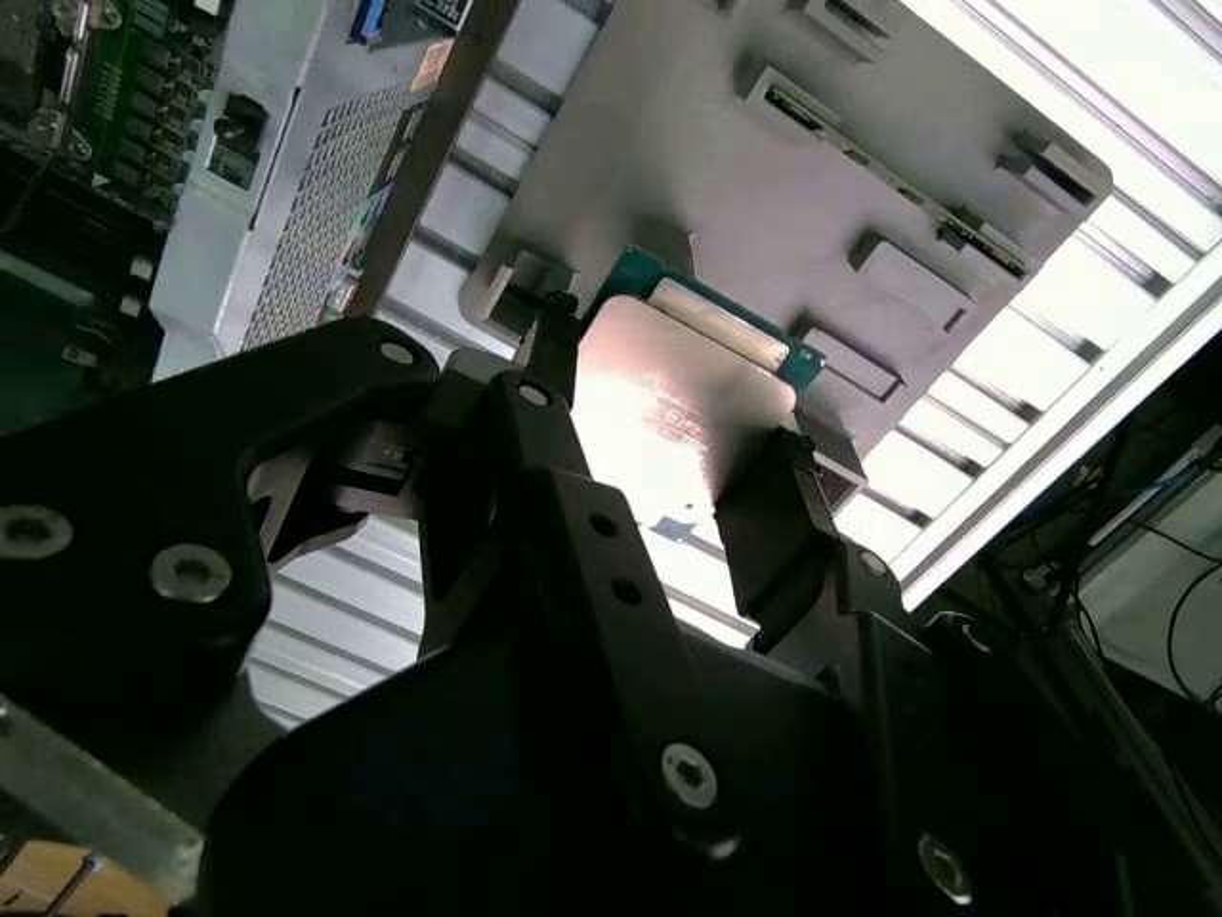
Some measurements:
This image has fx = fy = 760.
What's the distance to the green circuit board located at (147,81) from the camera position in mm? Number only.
294
